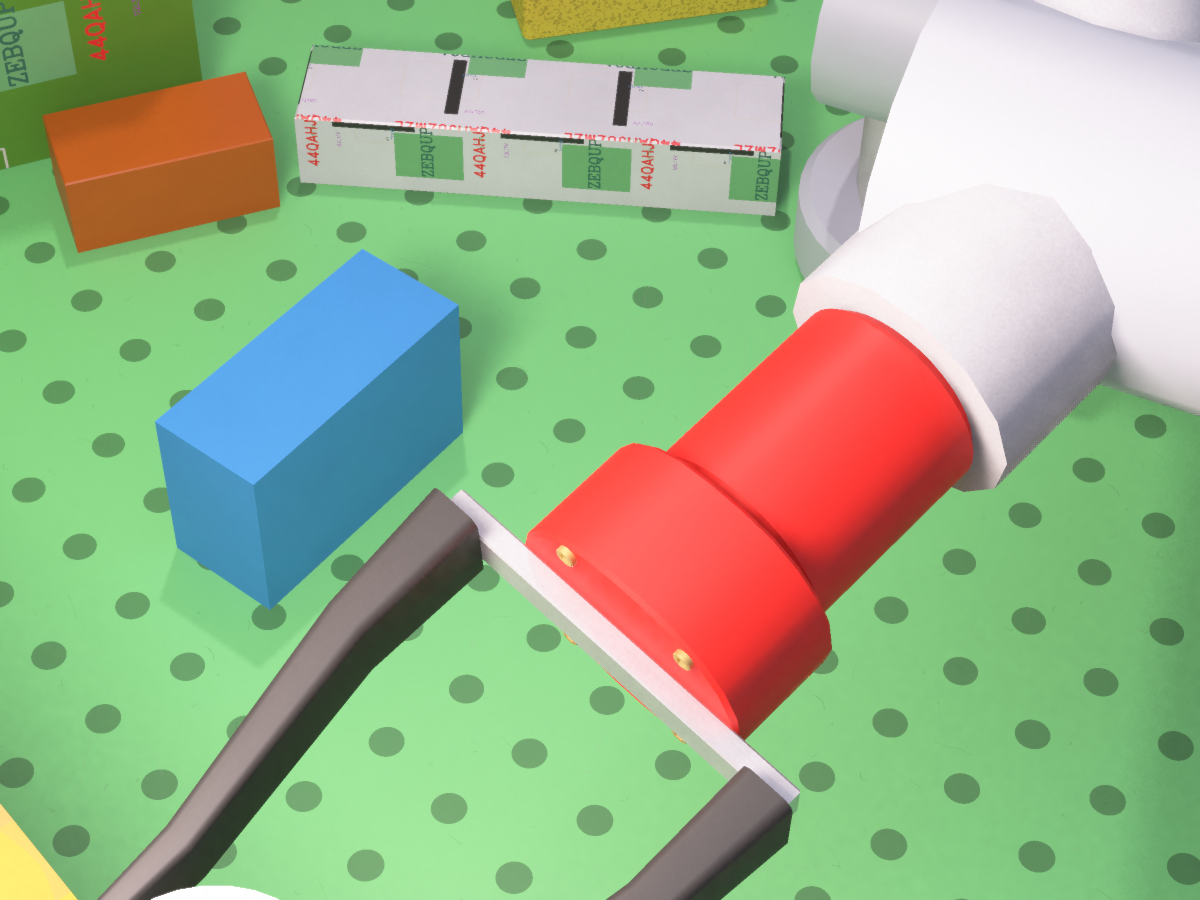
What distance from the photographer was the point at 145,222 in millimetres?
1016

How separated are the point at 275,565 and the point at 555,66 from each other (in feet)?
0.888

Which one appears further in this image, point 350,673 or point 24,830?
point 24,830

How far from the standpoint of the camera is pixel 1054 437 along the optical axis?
0.961 metres

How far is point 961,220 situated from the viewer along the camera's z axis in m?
0.554

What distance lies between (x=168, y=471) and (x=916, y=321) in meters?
0.407

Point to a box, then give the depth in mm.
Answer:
(541, 129), 1016 mm

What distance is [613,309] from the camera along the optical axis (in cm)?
100.1

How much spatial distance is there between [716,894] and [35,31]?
23.72 inches

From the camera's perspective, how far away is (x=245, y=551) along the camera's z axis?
883 mm

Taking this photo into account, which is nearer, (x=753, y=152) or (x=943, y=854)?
(x=943, y=854)

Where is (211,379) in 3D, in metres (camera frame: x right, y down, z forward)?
(-0.136, -0.025, 0.878)

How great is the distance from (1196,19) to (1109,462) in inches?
15.40

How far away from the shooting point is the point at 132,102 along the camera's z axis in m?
1.019

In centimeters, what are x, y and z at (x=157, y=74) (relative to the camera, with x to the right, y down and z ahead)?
(-18.4, -15.6, 104.2)

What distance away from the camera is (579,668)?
885mm

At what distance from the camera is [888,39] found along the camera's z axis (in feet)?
2.966

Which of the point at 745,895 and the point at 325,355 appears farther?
the point at 325,355
